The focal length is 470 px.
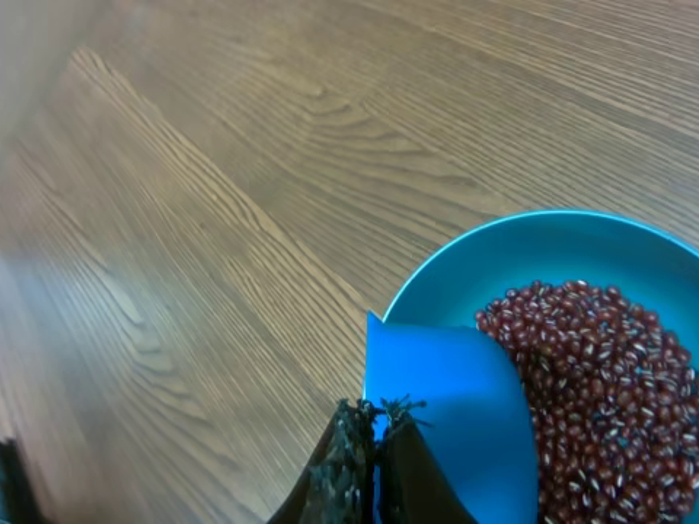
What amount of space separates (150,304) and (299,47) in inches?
11.66

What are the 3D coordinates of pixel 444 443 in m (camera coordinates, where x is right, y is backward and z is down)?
(0.024, -0.117, 0.046)

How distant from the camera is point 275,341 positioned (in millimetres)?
391

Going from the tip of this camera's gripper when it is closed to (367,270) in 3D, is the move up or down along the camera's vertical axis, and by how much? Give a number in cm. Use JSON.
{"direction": "up", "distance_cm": 2.8}

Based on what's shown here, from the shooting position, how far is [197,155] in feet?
1.669

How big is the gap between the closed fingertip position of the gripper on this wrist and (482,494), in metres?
0.039

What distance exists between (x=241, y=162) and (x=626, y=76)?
0.339m

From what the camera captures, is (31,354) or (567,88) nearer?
(567,88)

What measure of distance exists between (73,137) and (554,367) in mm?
666

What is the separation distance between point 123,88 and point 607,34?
1.858ft

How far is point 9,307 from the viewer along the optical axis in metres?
0.614

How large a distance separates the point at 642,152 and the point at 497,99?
0.111m

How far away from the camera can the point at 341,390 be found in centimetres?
34.8

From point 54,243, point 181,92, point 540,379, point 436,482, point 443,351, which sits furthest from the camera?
point 54,243

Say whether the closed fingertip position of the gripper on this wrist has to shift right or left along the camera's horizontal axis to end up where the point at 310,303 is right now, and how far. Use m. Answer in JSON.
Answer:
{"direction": "left", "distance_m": 0.037}

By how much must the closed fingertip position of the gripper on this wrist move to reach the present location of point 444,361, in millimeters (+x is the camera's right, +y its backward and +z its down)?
(22, -44, -5)

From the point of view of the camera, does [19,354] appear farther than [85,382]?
Yes

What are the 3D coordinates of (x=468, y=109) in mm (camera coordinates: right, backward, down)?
(92, -358, -118)

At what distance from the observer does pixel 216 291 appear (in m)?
0.440

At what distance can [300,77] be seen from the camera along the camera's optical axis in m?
0.462

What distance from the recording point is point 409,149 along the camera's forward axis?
0.376 metres

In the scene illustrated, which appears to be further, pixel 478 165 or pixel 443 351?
pixel 478 165

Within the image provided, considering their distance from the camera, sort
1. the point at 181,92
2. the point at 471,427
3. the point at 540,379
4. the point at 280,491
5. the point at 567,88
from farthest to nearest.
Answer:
the point at 181,92 → the point at 280,491 → the point at 567,88 → the point at 540,379 → the point at 471,427

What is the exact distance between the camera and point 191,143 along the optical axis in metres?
0.519

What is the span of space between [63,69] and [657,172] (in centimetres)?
79.2

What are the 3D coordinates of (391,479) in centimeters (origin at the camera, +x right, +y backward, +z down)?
(0.6, -7.0, 3.2)

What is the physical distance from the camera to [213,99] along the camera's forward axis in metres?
0.521
